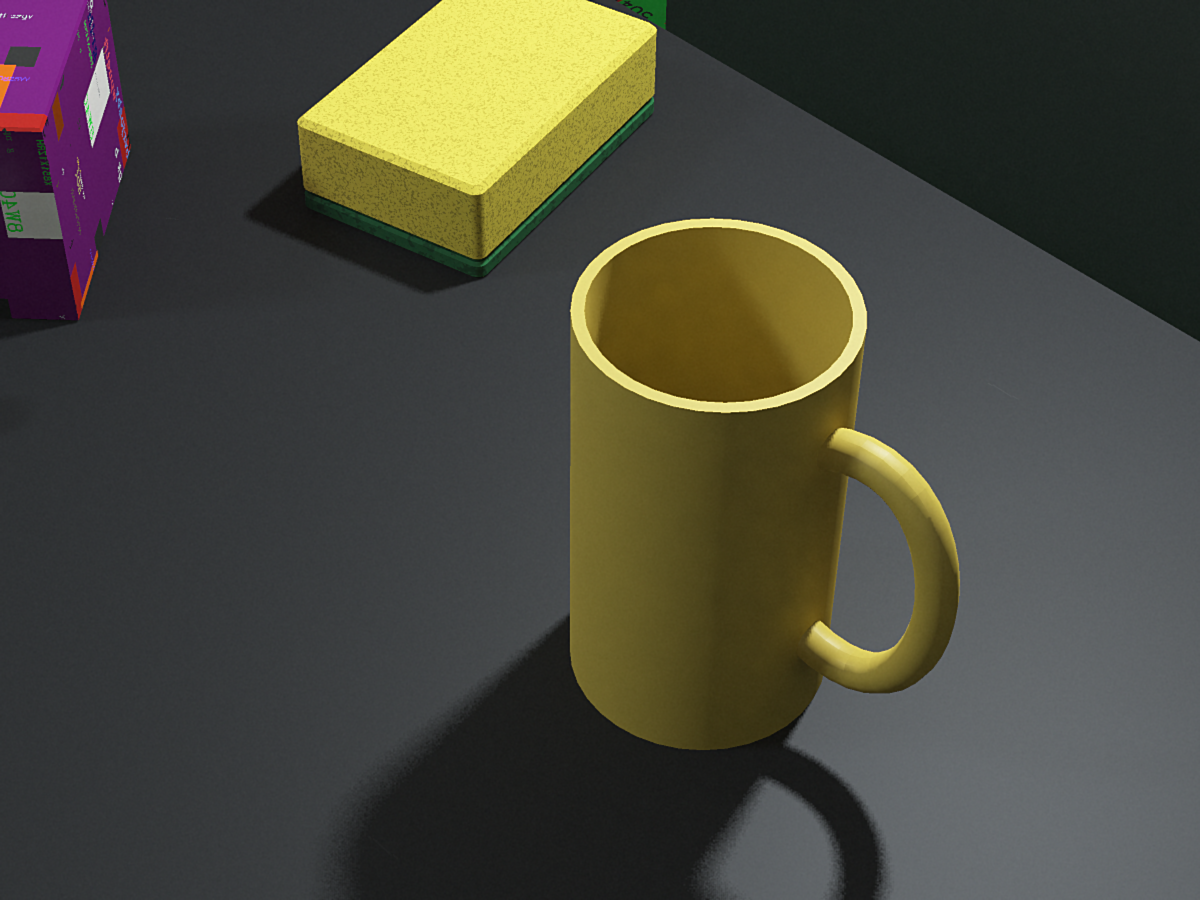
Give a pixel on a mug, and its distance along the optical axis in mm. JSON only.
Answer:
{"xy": [728, 486], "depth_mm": 504}

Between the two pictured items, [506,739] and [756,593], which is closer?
[756,593]

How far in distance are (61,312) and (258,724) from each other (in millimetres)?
168

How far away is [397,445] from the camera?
644 millimetres

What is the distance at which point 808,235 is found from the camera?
713mm

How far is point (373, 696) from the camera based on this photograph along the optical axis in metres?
0.58

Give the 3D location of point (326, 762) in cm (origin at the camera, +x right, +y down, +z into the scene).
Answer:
(-6.7, 7.6, 56.4)

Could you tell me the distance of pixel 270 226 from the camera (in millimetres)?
713

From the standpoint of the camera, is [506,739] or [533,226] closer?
[506,739]

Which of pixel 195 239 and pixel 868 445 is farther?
pixel 195 239

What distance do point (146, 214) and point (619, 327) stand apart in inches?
9.12

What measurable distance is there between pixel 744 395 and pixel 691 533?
64 millimetres

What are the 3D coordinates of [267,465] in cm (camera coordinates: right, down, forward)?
(-9.2, 0.4, 63.8)

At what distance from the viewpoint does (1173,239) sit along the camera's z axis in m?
0.97

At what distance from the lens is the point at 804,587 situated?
1.770ft

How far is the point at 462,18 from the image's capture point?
0.74m

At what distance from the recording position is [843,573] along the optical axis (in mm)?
611

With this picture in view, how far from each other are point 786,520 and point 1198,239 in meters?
0.50
